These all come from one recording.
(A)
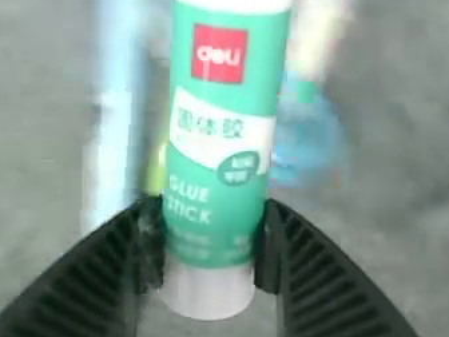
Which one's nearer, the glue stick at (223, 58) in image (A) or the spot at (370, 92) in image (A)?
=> the glue stick at (223, 58) in image (A)
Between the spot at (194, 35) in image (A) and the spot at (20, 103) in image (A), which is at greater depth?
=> the spot at (20, 103) in image (A)
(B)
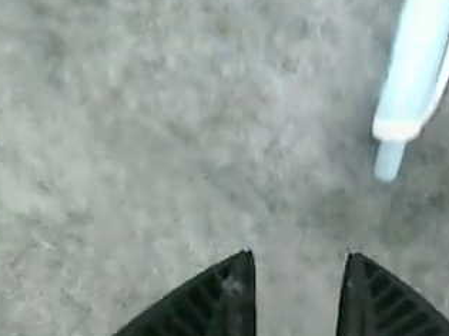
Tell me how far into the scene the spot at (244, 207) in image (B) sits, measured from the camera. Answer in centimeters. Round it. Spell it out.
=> fifteen centimetres
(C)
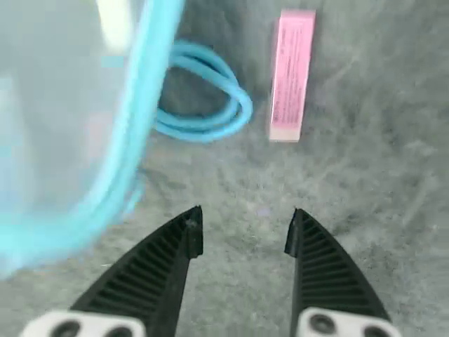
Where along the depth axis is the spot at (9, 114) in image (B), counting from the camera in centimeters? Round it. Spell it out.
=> fifteen centimetres
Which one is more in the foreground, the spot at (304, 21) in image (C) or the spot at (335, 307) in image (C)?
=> the spot at (335, 307) in image (C)
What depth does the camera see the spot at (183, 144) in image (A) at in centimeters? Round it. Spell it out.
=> twelve centimetres
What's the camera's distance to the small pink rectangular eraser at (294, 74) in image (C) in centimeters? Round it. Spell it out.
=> fifteen centimetres
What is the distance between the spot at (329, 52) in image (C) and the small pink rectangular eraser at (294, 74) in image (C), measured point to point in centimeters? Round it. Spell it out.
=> three centimetres
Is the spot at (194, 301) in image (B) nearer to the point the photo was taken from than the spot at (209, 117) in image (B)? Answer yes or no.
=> yes
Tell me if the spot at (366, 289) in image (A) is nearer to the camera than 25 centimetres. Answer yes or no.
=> yes
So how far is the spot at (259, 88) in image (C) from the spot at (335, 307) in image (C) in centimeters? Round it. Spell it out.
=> twelve centimetres
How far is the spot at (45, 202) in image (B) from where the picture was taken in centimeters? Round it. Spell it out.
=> sixteen centimetres
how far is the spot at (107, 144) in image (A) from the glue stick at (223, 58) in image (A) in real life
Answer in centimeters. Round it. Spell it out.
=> eleven centimetres
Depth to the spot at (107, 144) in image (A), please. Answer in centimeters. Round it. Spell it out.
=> twenty-one centimetres
